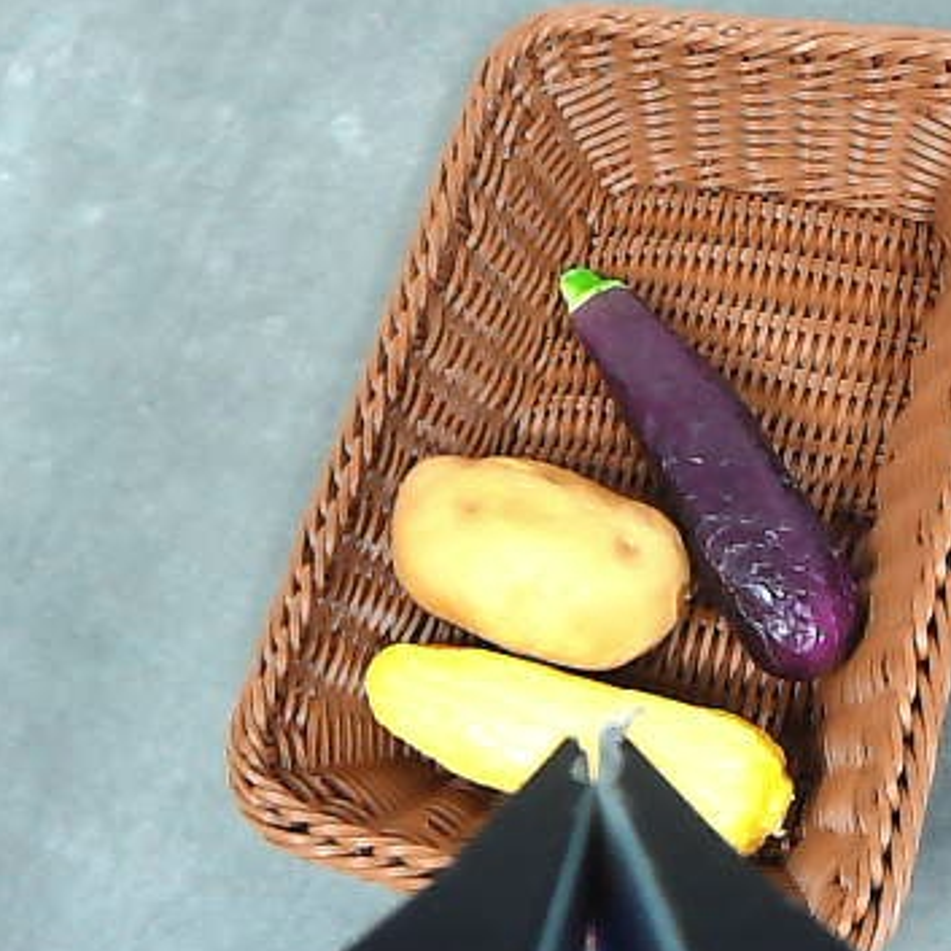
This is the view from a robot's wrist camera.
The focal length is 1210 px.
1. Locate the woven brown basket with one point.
(914, 532)
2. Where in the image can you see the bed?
I can't tell, because I don't see any bed.
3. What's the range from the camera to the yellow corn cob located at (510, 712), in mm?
348 mm.
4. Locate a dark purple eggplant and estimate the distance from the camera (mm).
(720, 486), 360 mm
